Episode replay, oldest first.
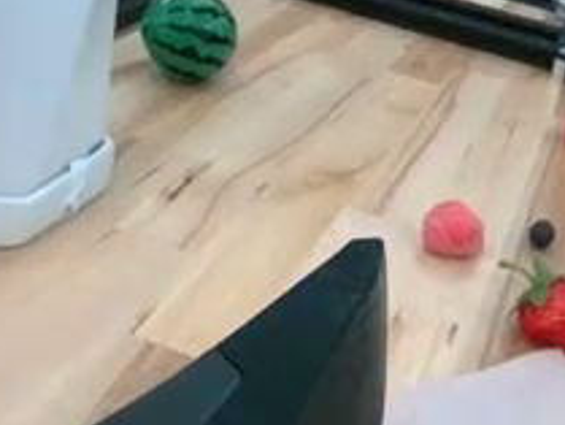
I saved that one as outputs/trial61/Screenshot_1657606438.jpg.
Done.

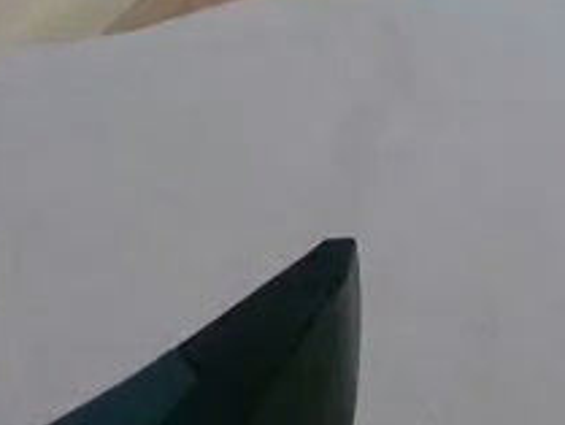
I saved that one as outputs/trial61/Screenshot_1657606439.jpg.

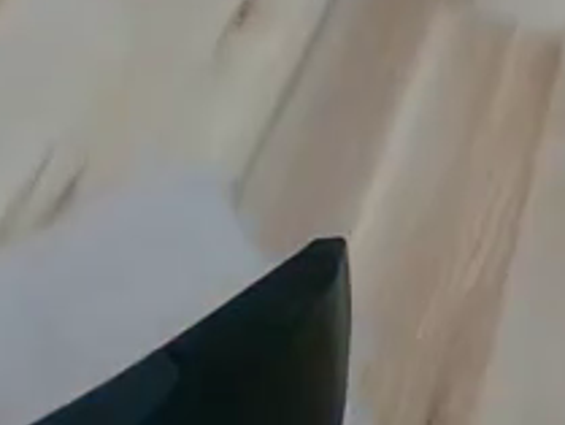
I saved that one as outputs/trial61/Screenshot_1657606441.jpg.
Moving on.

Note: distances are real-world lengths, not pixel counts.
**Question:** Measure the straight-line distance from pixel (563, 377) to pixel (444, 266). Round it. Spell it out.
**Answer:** four centimetres

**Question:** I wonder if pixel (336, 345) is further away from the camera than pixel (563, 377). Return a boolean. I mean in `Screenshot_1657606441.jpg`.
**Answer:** false

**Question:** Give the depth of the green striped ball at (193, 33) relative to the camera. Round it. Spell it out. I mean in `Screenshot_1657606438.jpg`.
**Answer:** fifty-seven centimetres

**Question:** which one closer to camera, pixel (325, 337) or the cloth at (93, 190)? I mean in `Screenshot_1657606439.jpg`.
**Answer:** pixel (325, 337)

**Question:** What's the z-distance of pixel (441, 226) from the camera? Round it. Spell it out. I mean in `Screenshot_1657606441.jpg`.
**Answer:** twenty-four centimetres

